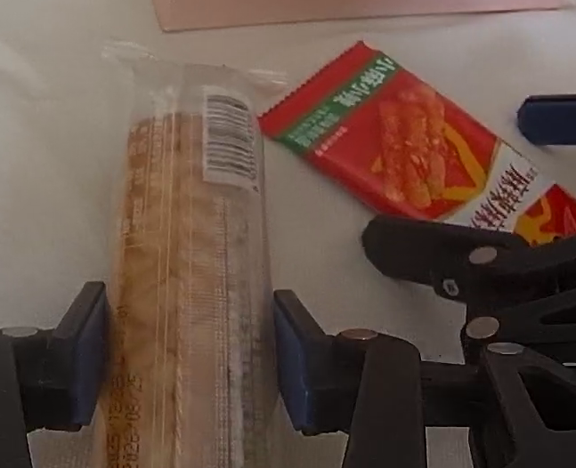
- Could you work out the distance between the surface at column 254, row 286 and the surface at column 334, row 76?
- ~106 millimetres
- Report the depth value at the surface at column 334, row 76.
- Estimated at 220 millimetres.
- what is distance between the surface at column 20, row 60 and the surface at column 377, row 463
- Roughly 184 millimetres in a straight line.
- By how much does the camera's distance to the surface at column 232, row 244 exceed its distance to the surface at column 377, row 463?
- Around 68 millimetres deeper.
